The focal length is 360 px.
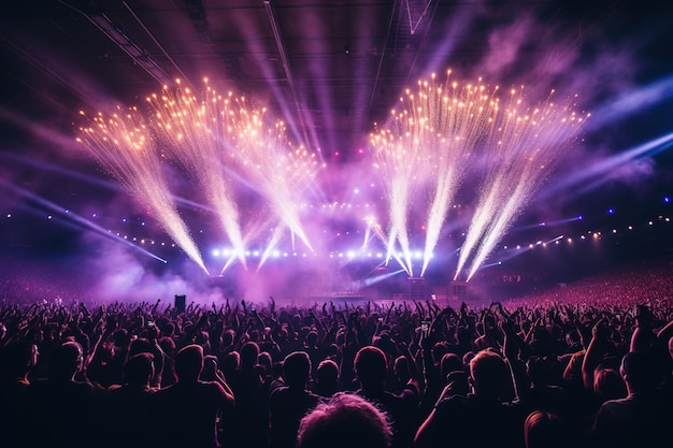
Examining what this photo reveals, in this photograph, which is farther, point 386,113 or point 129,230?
point 129,230

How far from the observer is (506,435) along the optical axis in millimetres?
2141

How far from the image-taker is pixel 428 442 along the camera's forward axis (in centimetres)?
216

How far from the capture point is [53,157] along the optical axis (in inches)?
683

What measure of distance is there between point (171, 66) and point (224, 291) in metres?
15.8

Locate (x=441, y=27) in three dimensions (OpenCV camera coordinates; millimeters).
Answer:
(3328, -6246, 11445)

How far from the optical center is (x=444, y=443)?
2.11m

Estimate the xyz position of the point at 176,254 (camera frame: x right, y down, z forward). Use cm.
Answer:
(-1102, 208, 2489)

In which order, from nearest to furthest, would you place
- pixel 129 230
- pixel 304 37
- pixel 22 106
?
pixel 304 37 < pixel 22 106 < pixel 129 230

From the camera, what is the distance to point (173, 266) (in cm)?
2483

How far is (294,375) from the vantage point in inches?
108

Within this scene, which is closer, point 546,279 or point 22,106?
point 22,106

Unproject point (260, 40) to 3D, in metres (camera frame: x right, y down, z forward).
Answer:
(-2.56, -6.21, 12.19)

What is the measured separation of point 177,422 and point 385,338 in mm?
3350

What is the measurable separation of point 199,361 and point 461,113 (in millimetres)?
16901

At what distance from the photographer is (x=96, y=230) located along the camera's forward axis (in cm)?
2111

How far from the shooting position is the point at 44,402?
8.62 ft

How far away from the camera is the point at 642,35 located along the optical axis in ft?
38.3

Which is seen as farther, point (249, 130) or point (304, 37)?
point (249, 130)

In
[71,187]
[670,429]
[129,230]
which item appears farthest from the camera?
[129,230]

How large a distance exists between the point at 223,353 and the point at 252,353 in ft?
6.08

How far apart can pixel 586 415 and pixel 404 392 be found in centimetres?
173

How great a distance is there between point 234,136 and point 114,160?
644 cm
